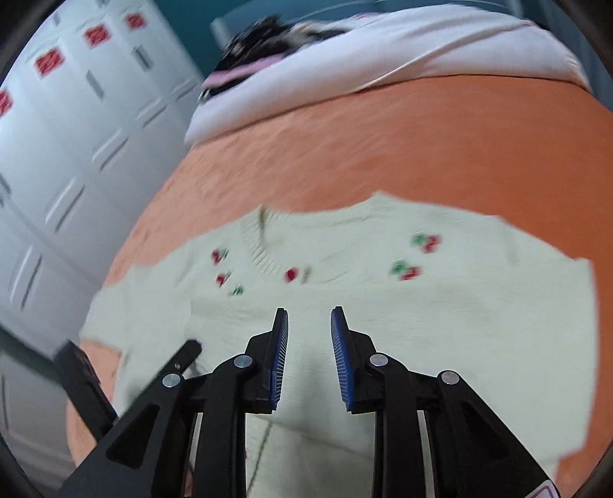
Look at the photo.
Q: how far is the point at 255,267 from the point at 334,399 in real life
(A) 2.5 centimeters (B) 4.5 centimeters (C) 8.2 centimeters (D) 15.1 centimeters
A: (D) 15.1 centimeters
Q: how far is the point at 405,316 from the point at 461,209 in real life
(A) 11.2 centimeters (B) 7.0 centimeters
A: (A) 11.2 centimeters
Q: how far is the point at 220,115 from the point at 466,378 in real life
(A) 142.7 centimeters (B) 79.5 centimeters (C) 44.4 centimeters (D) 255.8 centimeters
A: (B) 79.5 centimeters
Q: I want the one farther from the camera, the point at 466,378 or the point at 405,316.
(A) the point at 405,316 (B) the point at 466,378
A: (A) the point at 405,316
